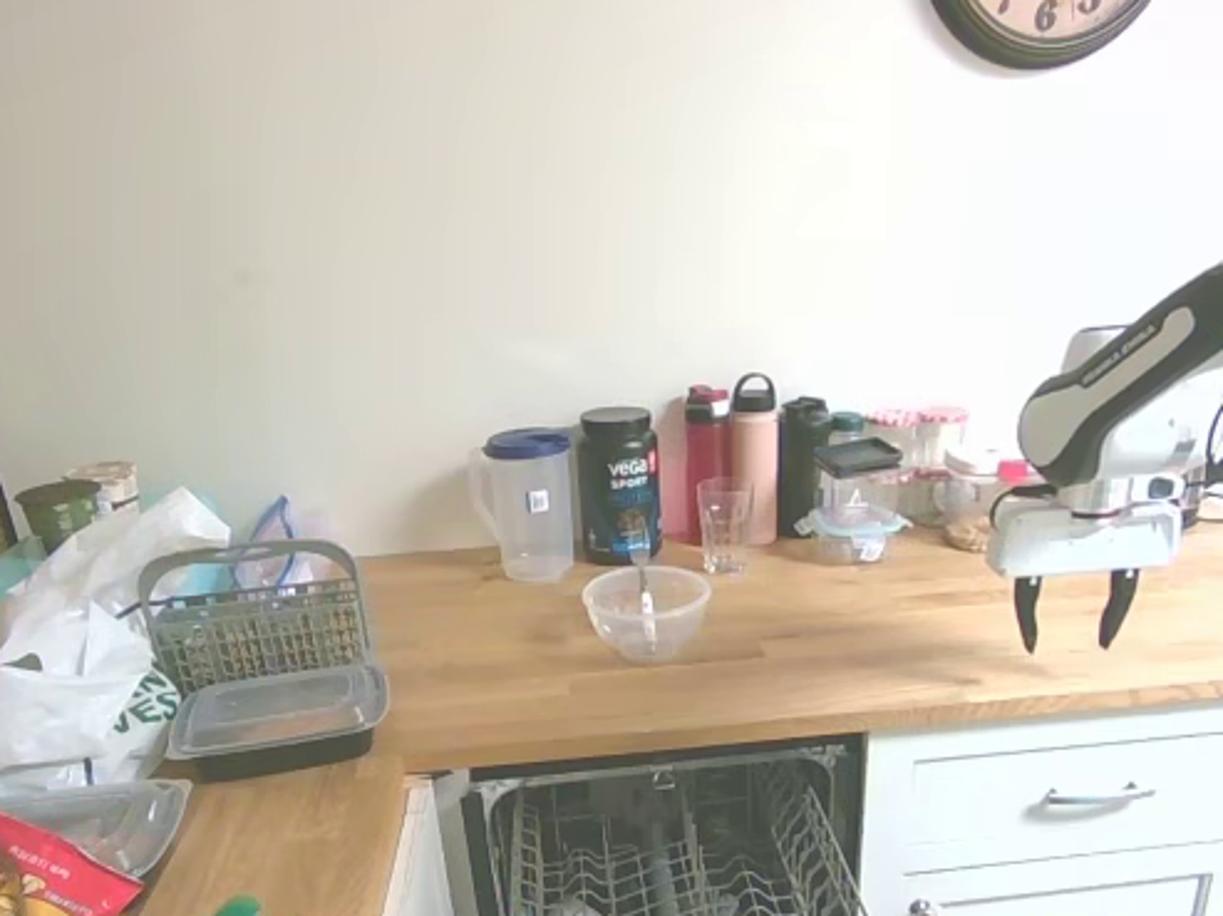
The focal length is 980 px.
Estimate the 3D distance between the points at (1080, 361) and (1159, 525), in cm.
20.7
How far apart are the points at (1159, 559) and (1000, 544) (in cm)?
17.8
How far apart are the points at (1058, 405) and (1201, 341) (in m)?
0.143
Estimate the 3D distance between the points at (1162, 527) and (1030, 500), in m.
0.144
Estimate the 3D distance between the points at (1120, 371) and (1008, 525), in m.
0.240
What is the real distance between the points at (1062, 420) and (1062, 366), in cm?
15.2
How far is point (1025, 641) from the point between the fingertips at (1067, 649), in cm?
5.1
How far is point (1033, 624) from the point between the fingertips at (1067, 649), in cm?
6.4
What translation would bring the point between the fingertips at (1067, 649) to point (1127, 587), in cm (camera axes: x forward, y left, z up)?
-3.5, -4.8, 6.9
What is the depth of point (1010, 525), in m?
1.015
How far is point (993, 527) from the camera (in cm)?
103.1
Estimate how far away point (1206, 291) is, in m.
0.724
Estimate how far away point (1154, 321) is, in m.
0.767
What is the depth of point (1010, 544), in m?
1.023
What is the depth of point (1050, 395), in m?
0.876
